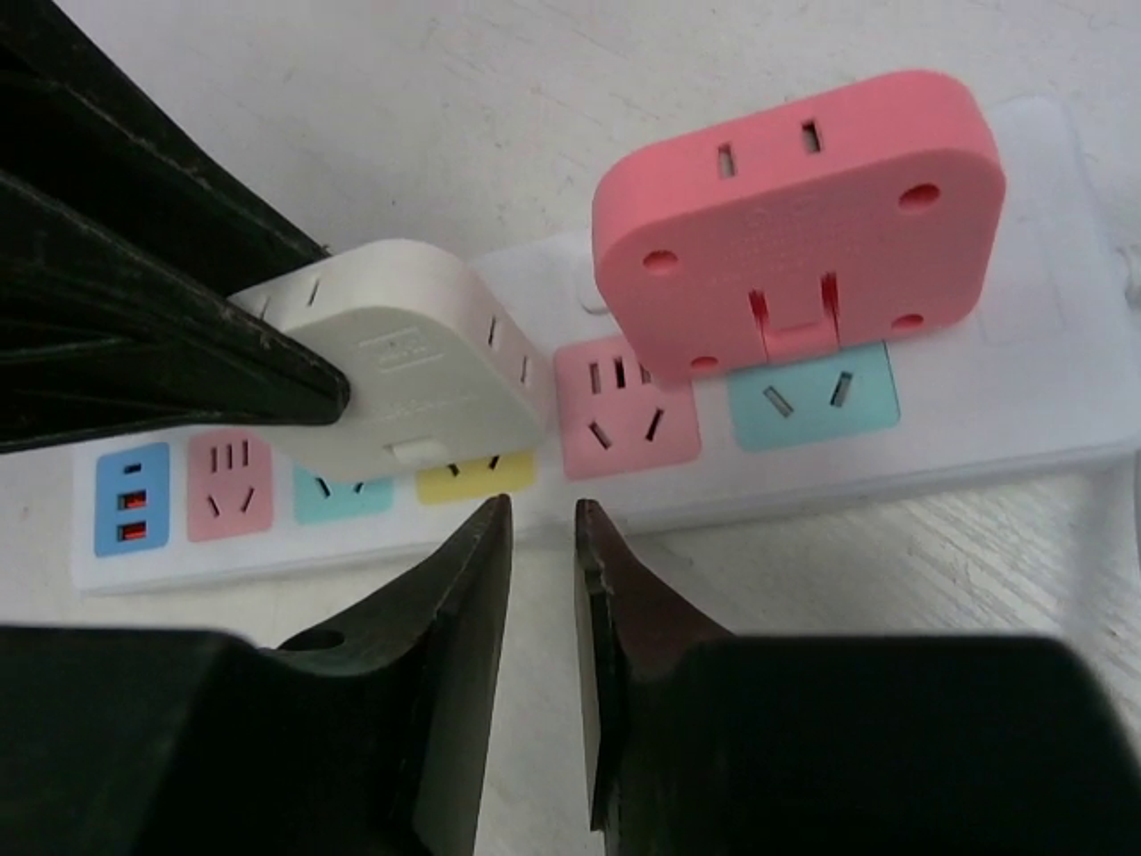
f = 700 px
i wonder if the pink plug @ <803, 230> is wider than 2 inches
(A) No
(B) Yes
(B)
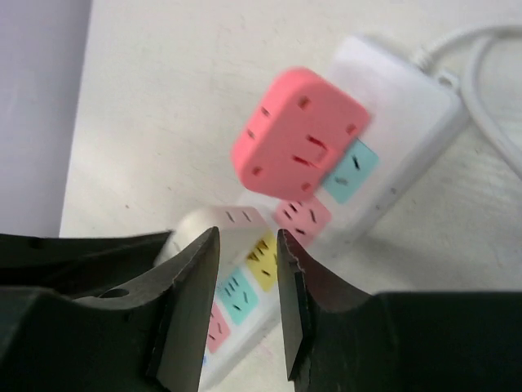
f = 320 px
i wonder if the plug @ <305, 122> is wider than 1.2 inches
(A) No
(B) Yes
(B)
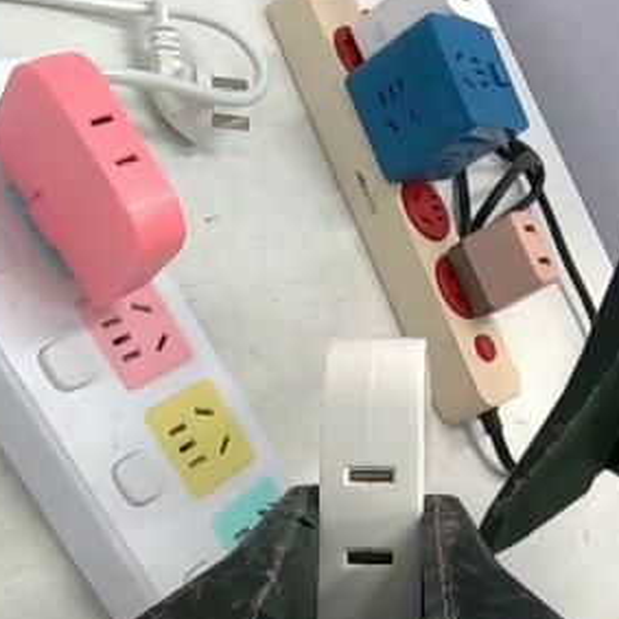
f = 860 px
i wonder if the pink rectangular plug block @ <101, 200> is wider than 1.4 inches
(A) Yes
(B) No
(A)
